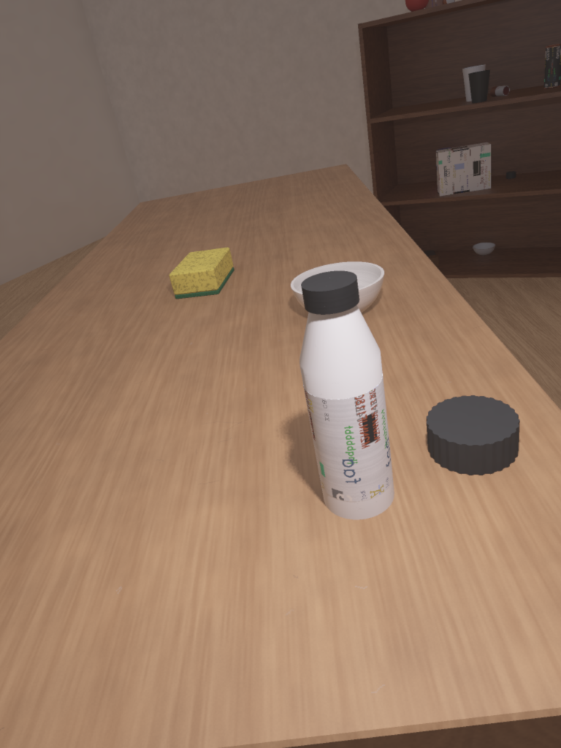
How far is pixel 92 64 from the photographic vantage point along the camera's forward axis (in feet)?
13.392

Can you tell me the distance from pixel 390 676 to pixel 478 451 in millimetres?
152

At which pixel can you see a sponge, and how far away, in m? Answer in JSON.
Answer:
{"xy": [201, 273], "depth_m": 0.749}

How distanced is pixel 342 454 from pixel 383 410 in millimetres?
34

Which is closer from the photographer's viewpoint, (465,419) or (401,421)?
(465,419)

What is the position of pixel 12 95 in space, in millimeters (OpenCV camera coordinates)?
(-1707, -1776, 3530)

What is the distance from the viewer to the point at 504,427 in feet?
1.180

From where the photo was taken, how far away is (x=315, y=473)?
1.282ft

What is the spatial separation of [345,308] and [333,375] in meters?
0.036

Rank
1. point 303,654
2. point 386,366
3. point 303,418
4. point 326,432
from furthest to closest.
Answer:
point 386,366, point 303,418, point 326,432, point 303,654

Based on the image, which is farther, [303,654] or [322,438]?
[322,438]

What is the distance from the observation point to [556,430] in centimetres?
38.6

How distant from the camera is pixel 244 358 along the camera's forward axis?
0.573 meters

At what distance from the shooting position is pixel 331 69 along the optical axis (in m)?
3.474

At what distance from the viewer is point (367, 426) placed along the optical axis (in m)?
0.314

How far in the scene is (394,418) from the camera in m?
0.432

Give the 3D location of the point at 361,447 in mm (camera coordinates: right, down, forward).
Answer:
(46, 42, 318)

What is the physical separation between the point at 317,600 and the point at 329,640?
0.025 m

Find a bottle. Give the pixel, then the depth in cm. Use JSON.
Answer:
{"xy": [345, 398], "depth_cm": 30.2}
